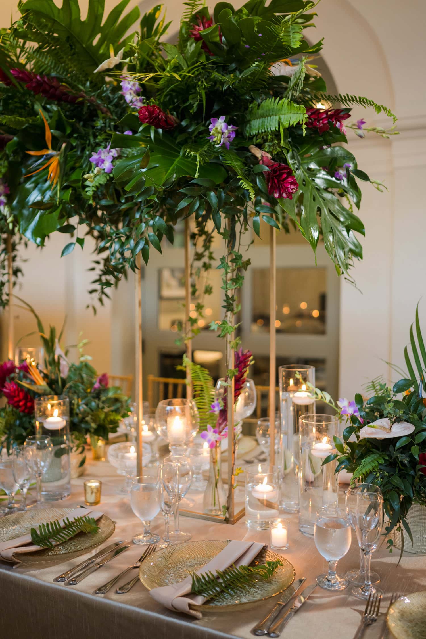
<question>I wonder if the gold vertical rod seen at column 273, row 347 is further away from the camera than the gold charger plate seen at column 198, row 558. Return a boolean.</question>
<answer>true</answer>
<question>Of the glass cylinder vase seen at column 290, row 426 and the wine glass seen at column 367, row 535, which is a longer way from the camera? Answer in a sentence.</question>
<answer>The glass cylinder vase is more distant.</answer>
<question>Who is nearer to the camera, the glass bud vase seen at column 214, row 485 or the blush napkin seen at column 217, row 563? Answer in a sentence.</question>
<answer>It looks like the blush napkin is nearer.</answer>
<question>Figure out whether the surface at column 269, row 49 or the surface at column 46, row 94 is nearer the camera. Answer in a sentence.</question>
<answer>That would be the surface at column 269, row 49.</answer>
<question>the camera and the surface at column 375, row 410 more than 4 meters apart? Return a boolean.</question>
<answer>false</answer>
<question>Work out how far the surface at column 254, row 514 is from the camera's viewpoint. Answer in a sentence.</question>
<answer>I'd estimate 2.06 meters.</answer>
